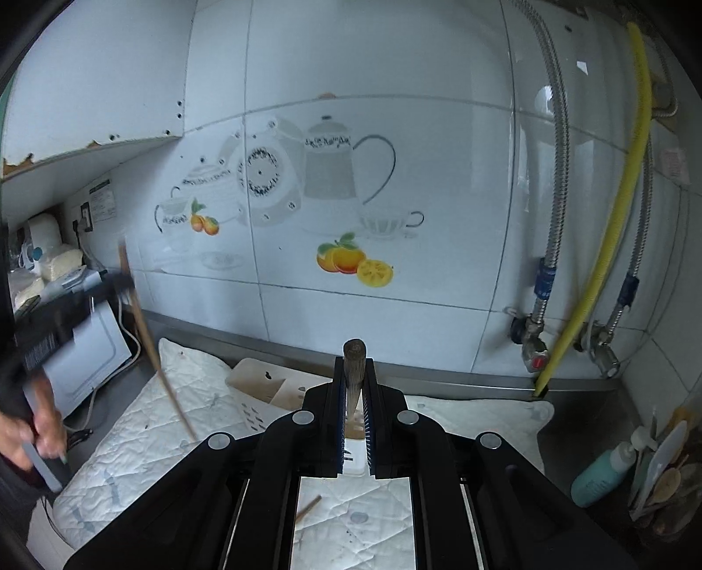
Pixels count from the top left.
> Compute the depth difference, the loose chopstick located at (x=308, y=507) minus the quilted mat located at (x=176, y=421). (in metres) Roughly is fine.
-0.11 m
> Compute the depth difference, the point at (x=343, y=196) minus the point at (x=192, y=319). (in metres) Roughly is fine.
-0.18 m
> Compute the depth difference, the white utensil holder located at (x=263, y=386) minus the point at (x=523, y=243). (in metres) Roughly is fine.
0.09 m
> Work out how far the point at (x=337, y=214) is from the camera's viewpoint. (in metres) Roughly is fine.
0.31 m
